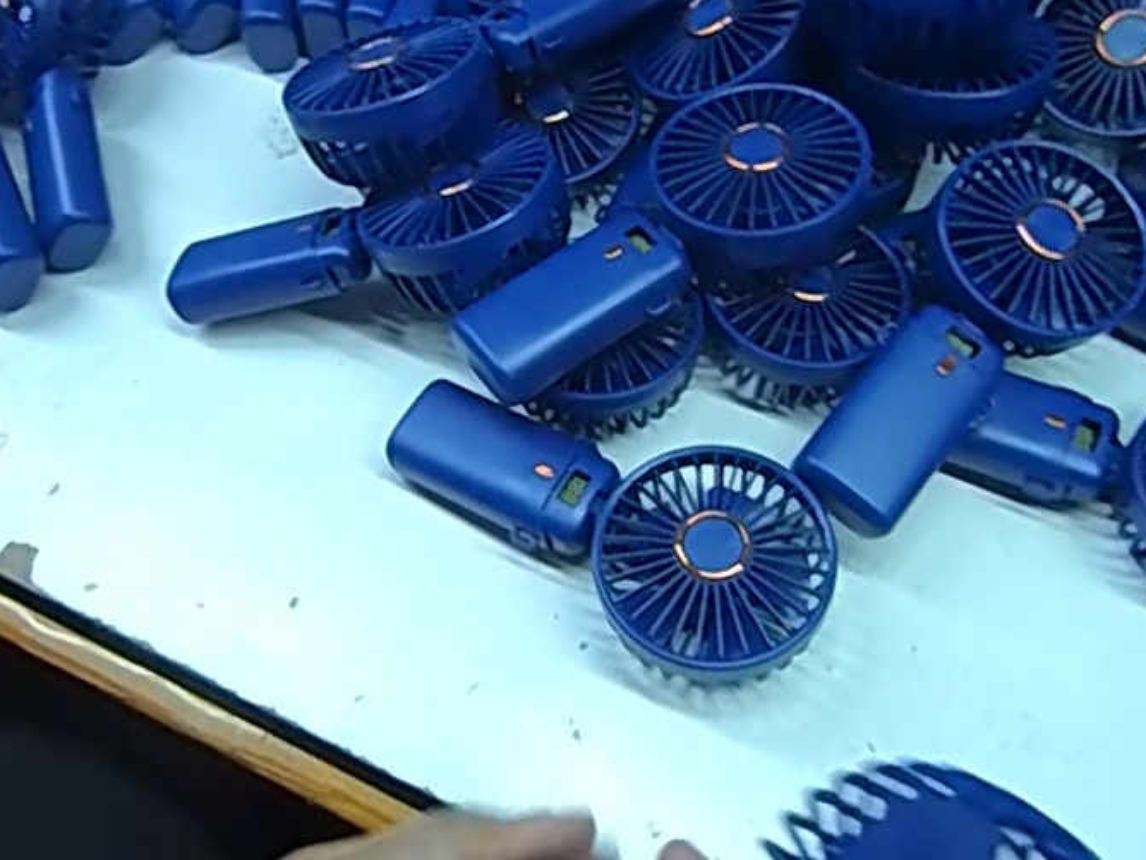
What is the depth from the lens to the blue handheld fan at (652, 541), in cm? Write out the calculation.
Opposite edges: (437, 379), (797, 654)
Physical size parallel to the image plane: about 17.4 cm
Size in the image = sqrt((797 - 437)^2 + (654 - 379)^2) = 453 px
Focal length: about 1050 px
Depth = focal length * physical size / size in the image = 1050 * 17.4 / 453 = 40.3 cm
